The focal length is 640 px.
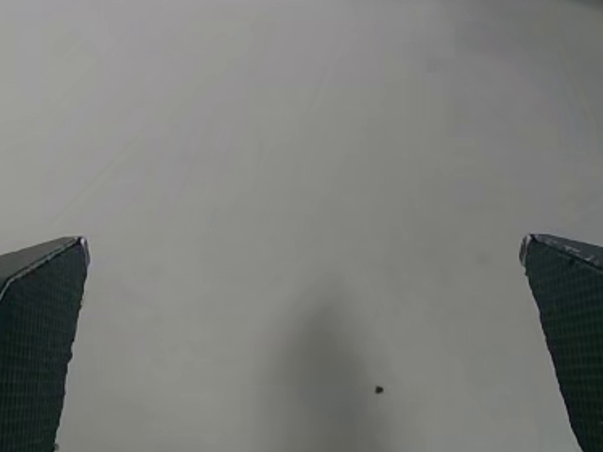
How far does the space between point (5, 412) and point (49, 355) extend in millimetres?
15

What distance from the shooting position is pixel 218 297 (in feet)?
0.47

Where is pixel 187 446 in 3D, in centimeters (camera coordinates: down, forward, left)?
(4.0, 11.6, 2.1)

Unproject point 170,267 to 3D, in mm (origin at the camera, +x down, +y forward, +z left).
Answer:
(9, 145, 30)

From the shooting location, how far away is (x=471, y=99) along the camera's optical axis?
226 millimetres

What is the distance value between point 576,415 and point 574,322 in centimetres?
1.3

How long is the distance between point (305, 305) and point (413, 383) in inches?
1.13

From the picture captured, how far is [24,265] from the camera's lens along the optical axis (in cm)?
7.9

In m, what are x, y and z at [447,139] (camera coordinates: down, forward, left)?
(-0.027, 0.205, -0.046)

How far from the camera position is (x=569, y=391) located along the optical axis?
0.09m

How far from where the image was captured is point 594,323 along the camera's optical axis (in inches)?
3.40

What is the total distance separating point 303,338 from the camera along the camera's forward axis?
141 mm

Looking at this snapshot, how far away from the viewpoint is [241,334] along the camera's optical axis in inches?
5.43

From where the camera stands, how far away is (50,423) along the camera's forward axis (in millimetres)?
84

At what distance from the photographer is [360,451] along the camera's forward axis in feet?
0.41

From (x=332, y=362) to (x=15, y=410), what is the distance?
78 millimetres
